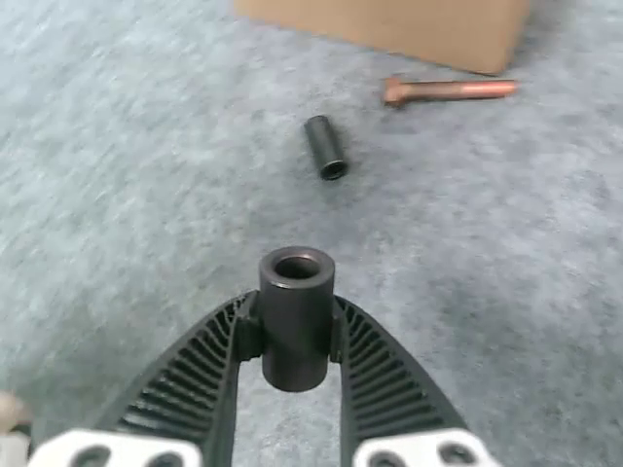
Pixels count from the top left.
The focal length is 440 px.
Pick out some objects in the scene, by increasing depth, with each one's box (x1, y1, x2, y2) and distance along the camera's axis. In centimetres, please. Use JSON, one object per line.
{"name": "cardboard box", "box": [235, 0, 530, 74], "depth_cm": 23.7}
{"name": "copper bolt", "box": [384, 77, 517, 107], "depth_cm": 24.9}

